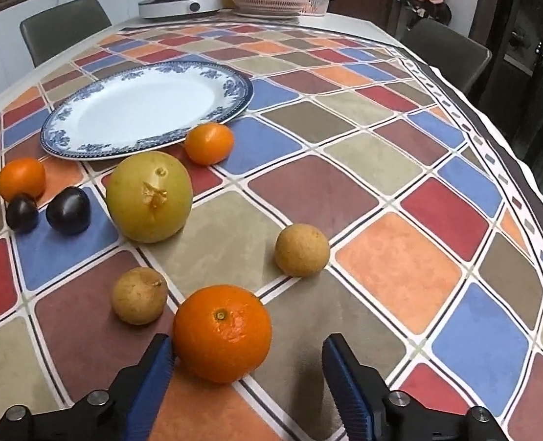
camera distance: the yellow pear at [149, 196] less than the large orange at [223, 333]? no
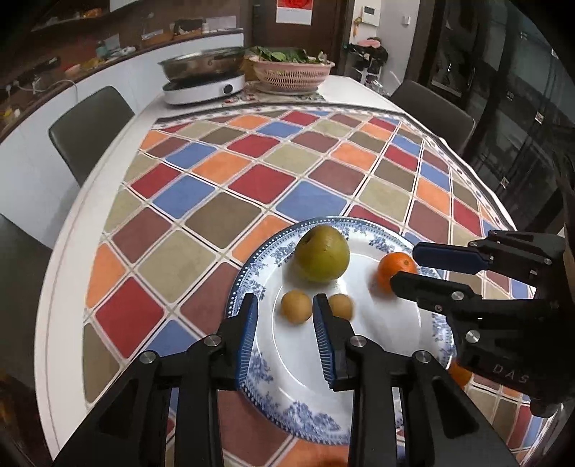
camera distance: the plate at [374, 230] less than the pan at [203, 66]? yes
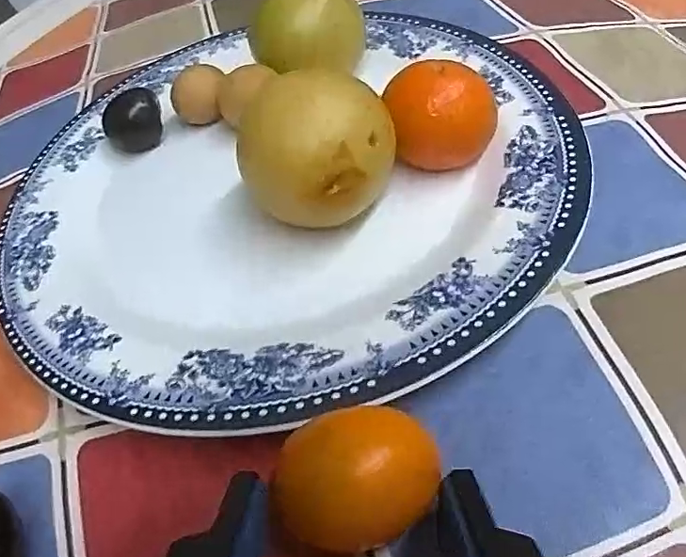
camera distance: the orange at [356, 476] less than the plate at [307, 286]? yes
